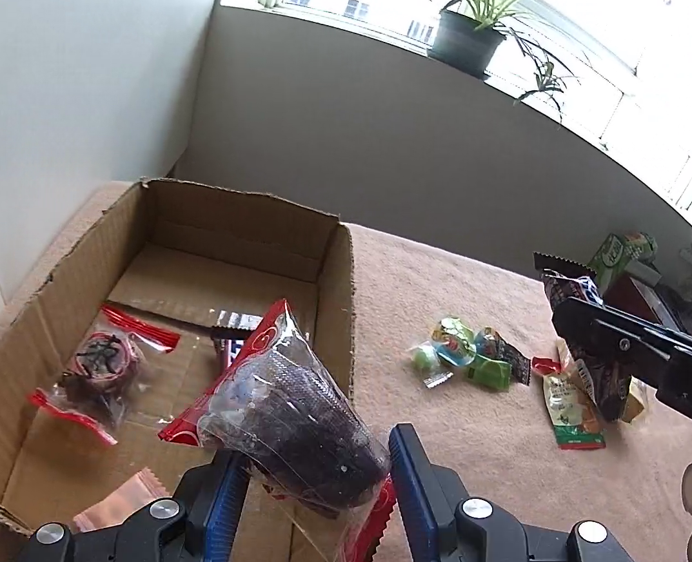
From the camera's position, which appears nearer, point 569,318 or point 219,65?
point 569,318

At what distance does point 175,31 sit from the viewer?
45.4 cm

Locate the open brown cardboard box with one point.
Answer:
[329, 289]

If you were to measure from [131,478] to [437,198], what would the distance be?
2.754 feet

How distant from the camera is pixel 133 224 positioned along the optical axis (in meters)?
0.27

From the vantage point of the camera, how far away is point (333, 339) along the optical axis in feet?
0.76

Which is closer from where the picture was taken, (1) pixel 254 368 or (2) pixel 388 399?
(1) pixel 254 368

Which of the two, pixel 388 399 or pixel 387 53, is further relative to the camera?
pixel 387 53

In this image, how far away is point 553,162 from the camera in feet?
2.71

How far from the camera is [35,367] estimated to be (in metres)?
0.16

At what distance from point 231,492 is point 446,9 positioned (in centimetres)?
84.2

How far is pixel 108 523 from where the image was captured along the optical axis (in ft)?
0.43

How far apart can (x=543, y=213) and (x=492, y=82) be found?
1.175ft

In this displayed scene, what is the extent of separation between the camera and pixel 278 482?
0.09 metres

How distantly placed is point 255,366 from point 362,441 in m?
0.04

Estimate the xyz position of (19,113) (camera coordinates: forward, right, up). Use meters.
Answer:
(0.186, -0.220, 0.127)

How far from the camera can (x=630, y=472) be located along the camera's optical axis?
0.905 ft

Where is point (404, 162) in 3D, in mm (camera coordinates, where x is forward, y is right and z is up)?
(822, 127, 257)
